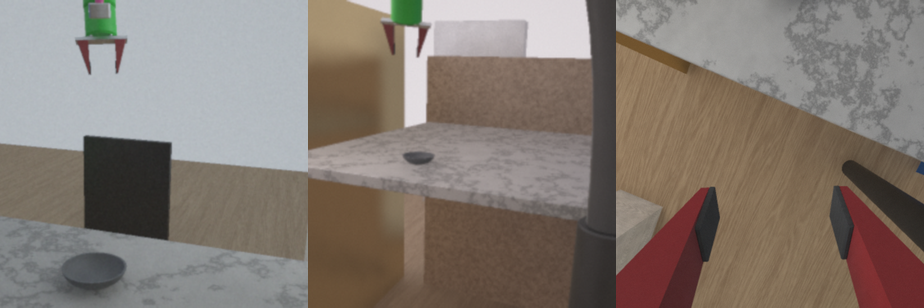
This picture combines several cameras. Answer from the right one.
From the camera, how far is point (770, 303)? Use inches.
Point (770, 303) sits about 55.6 in away.
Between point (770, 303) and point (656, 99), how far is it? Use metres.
Estimated: 1.318 m.
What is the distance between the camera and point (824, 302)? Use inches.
Somewhere near 54.5 in.
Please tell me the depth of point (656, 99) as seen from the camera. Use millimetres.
Close to 1299 mm.
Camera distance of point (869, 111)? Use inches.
About 13.4 in from the camera.
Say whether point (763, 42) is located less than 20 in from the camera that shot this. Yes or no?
Yes.
